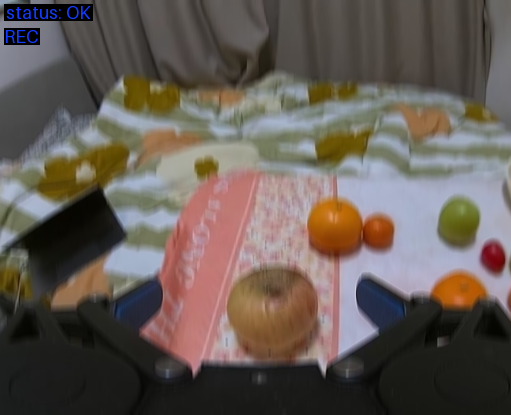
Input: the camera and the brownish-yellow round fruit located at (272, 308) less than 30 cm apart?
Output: yes
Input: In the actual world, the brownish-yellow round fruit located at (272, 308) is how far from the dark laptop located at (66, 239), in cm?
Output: roughly 71.1 cm
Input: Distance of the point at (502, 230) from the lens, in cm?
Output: roughly 29.2 cm
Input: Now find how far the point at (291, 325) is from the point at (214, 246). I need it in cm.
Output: roughly 16.3 cm
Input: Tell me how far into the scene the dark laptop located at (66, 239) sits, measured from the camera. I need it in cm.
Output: roughly 69.2 cm
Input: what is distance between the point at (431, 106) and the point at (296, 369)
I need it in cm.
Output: roughly 125.5 cm
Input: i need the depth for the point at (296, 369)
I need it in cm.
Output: roughly 6.2 cm
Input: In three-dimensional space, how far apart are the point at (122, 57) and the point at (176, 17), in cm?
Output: roughly 38.5 cm
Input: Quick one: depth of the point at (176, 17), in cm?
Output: roughly 116.4 cm
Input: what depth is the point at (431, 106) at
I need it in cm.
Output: roughly 101.2 cm
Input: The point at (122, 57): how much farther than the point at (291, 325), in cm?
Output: roughly 112.9 cm
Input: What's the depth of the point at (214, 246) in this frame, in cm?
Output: roughly 34.5 cm
